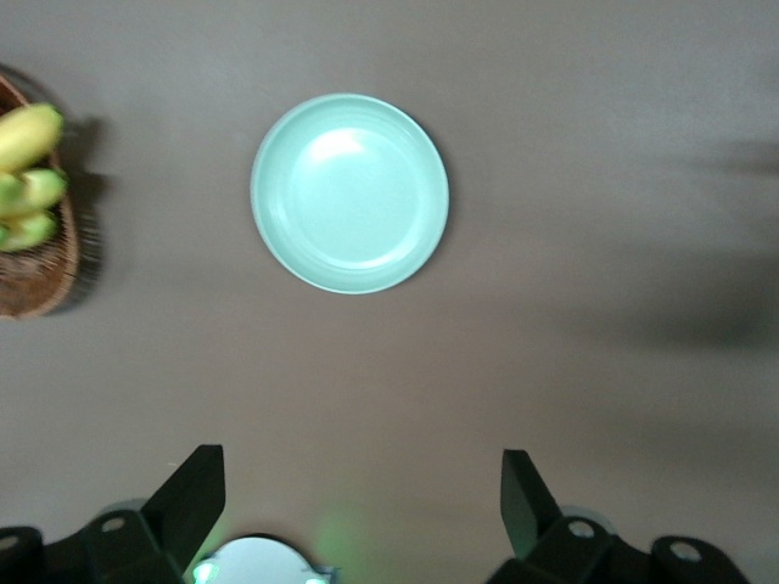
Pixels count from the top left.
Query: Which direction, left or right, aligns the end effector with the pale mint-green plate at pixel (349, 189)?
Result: left
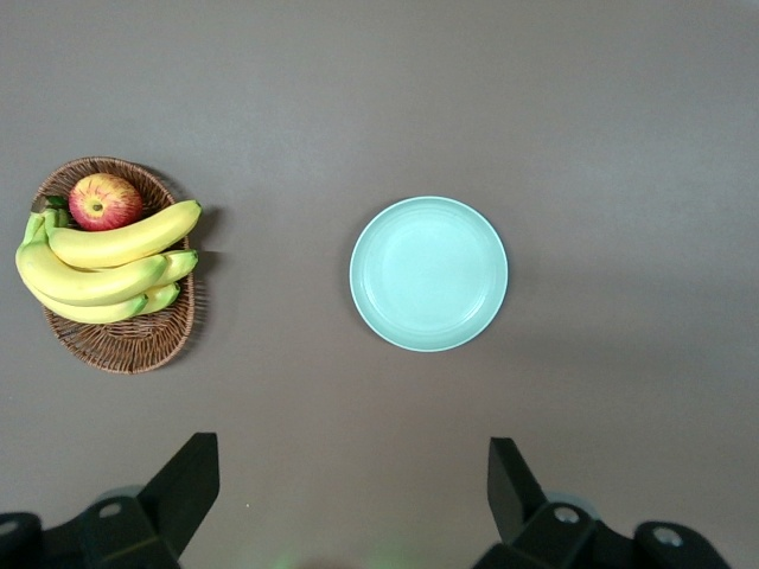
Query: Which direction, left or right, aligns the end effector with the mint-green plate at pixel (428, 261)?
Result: right
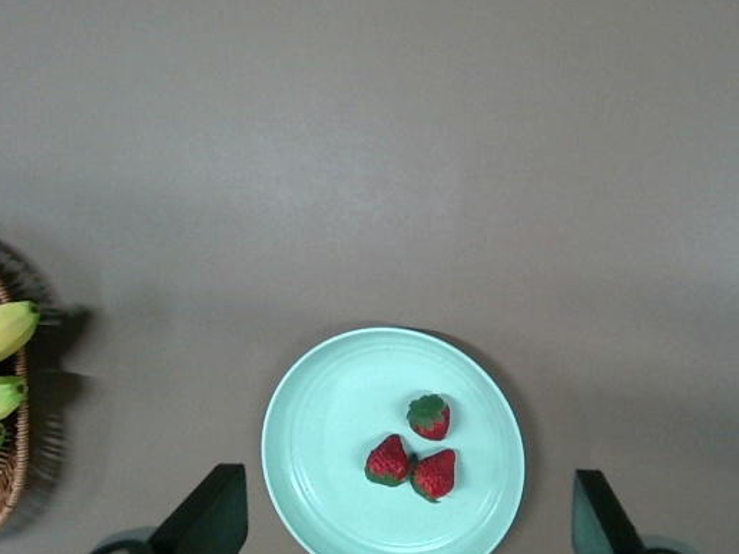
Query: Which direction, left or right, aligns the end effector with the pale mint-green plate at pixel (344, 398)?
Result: left
